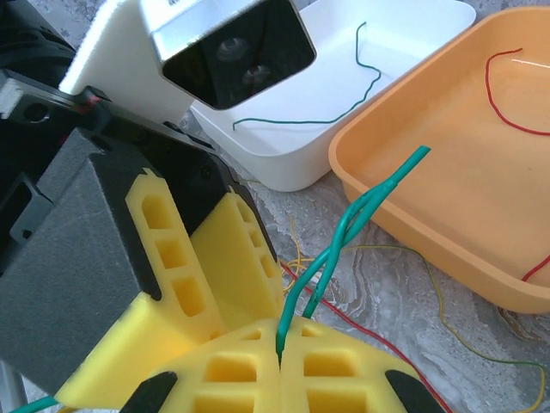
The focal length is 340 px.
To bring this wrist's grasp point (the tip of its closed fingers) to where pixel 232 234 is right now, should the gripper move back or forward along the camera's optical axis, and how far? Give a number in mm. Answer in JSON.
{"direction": "forward", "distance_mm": 40}

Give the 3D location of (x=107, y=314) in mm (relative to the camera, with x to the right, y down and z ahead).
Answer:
(-36, 23, 71)

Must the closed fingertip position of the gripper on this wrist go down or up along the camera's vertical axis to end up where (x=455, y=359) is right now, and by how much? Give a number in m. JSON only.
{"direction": "down", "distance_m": 0.086}

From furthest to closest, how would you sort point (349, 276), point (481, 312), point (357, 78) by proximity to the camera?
point (357, 78) > point (349, 276) > point (481, 312)

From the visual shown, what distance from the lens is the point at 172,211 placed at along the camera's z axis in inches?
3.65

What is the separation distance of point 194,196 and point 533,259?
1.004ft

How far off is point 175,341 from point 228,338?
12 millimetres

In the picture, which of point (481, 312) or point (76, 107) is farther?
point (481, 312)

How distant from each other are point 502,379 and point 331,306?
140 millimetres

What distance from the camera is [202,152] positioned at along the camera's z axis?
0.138 meters

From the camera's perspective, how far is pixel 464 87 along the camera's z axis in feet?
1.407

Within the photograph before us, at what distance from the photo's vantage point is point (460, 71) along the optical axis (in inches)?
16.54

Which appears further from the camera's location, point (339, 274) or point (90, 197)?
point (339, 274)

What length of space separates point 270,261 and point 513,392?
23.5 cm

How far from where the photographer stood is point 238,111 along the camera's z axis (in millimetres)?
541

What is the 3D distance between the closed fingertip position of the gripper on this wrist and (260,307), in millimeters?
35

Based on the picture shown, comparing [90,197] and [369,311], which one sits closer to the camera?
[90,197]

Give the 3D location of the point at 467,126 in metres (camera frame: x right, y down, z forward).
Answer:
(0.231, -0.098, 0.402)

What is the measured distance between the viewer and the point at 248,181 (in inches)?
17.47

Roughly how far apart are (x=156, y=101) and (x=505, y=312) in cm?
30.8

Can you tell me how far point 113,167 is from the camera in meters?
0.081

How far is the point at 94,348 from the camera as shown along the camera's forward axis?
0.072 m

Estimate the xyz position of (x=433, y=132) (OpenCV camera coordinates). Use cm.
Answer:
(19.3, -9.1, 40.9)

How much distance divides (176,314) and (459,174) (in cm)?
37.1

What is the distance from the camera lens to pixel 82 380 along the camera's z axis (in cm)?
7.3

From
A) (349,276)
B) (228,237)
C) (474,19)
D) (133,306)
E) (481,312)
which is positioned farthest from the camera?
(474,19)

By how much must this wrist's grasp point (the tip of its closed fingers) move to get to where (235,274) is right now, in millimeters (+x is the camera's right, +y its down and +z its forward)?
(-17, -9, 38)
